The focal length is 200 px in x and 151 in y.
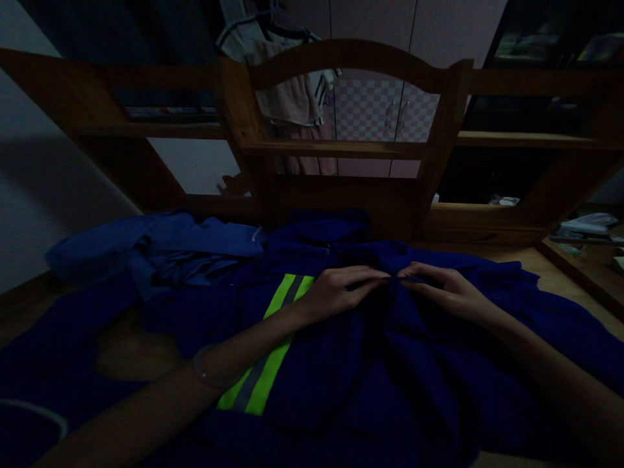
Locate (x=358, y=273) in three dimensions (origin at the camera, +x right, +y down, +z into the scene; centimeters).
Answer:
(5.6, 6.4, 24.0)

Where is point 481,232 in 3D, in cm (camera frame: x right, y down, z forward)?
(40.3, -0.6, 40.8)

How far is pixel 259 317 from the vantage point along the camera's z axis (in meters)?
0.31

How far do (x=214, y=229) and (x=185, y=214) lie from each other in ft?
0.26

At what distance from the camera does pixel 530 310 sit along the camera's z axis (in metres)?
0.24

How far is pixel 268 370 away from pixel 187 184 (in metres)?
1.19

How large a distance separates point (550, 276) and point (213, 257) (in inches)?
25.56

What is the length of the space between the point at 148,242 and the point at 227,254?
0.12 metres

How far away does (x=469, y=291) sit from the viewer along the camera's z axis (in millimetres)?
202

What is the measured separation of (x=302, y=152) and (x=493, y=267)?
0.44 metres

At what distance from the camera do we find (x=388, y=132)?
4.196ft

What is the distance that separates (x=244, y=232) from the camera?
1.499 ft

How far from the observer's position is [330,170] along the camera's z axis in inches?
58.17

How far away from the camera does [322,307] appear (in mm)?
244

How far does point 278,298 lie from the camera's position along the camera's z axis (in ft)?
1.08

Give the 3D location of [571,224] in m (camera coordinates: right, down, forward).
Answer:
(1.711, -0.085, 0.991)

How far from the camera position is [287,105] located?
1.05 metres

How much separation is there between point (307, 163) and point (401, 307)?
1308 mm
